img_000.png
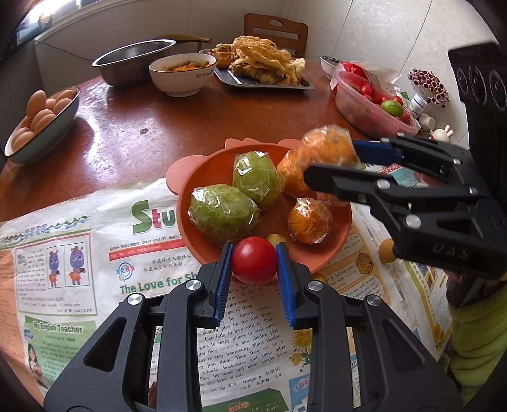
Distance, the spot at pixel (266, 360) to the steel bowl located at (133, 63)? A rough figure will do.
44 cm
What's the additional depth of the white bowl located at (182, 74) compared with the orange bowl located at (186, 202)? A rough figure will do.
7 cm
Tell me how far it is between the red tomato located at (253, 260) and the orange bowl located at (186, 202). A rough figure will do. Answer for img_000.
7 cm
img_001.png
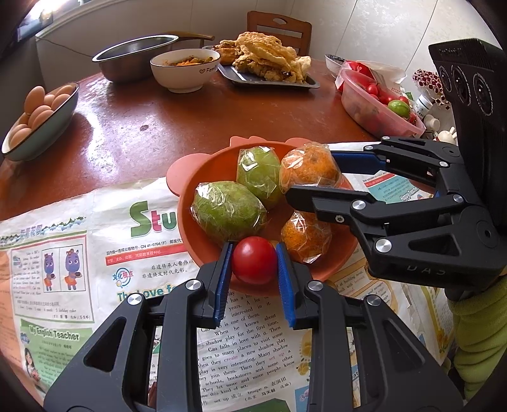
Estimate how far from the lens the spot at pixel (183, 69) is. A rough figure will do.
21 cm
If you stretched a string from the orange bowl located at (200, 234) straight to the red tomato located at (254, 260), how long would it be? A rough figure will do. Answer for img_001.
5 cm
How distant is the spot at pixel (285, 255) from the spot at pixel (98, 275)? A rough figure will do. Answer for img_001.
14 cm
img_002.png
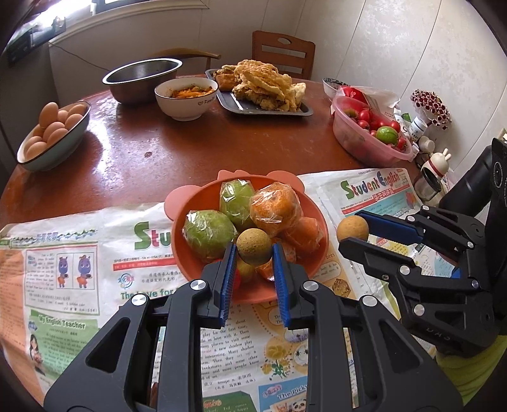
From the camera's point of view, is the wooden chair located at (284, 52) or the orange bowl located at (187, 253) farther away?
the wooden chair
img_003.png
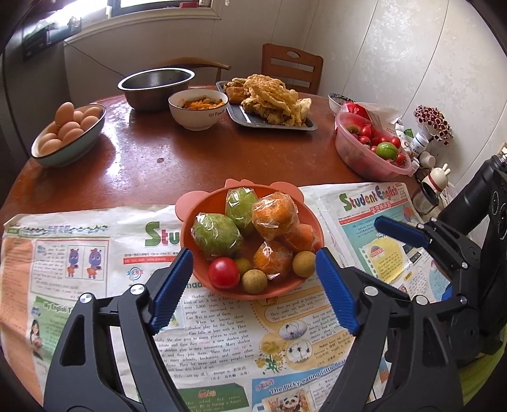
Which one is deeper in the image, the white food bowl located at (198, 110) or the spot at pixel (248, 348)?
the white food bowl located at (198, 110)
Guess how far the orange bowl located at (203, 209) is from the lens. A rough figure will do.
21 cm
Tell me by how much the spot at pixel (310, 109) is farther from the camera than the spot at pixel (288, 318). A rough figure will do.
36 cm
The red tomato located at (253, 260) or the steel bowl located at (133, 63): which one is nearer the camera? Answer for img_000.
the red tomato
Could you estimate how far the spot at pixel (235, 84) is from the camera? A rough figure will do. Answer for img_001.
29 cm
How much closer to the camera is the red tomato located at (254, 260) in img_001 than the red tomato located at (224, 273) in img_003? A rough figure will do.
5 cm
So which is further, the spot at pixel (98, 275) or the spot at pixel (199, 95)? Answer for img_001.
the spot at pixel (199, 95)
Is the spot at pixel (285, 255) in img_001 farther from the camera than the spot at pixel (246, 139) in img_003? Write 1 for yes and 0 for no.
0
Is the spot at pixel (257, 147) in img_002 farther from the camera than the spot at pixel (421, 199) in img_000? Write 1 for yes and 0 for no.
1
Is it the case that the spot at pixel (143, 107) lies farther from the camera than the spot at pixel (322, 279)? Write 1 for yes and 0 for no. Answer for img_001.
1
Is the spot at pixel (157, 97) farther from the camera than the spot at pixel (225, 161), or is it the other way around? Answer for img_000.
the spot at pixel (157, 97)
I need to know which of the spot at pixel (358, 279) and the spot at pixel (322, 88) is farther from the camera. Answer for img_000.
the spot at pixel (322, 88)
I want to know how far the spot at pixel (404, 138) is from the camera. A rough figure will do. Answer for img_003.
44 cm
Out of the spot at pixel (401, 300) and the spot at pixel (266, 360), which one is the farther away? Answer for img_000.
the spot at pixel (401, 300)
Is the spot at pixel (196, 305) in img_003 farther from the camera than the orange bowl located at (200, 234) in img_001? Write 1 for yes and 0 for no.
1
